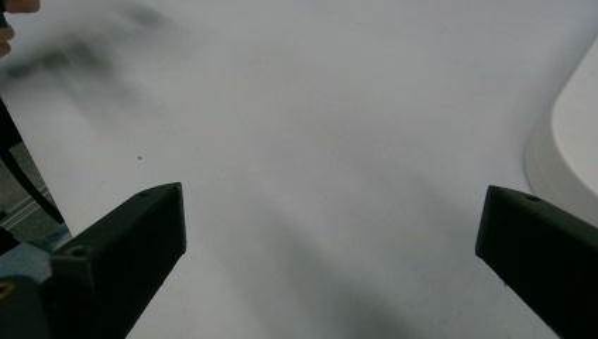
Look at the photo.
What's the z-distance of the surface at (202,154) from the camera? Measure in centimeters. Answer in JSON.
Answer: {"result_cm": 20.8}
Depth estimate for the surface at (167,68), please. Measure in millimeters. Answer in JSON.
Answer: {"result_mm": 272}
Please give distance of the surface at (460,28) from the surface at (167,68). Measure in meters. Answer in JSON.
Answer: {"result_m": 0.240}
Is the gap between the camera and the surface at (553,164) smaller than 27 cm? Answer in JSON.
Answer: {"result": true}
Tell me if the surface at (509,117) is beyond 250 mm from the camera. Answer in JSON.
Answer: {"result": false}
